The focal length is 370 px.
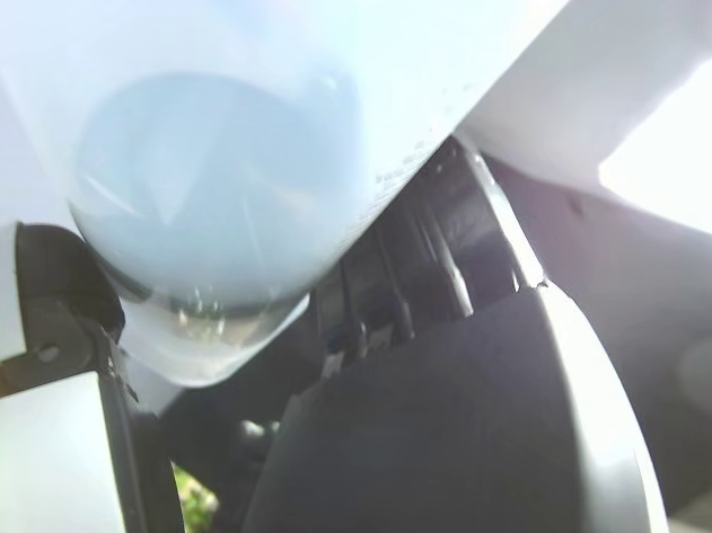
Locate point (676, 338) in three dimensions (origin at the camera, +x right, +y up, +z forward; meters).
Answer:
(0.559, -0.125, 0.601)

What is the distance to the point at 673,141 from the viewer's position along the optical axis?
0.398m

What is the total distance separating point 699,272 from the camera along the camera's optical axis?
0.503 metres

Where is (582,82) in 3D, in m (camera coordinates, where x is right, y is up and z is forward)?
(0.248, 0.202, 0.398)

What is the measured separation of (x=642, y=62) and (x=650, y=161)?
0.124 m

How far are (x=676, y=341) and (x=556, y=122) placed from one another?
1.555 ft

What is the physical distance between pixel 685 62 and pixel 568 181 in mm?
180

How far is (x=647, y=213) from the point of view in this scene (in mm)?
477

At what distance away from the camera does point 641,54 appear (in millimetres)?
353

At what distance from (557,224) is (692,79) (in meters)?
0.245

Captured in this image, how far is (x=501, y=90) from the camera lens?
451 millimetres

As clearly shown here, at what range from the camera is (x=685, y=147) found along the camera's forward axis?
397 millimetres

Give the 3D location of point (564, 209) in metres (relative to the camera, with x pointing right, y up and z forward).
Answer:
(0.307, 0.085, 0.531)

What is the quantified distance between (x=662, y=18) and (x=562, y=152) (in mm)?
167

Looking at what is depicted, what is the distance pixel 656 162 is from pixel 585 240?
157 mm

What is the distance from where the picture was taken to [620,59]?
365 mm

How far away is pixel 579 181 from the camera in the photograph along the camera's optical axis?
1.604ft

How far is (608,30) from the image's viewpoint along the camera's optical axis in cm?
35.3
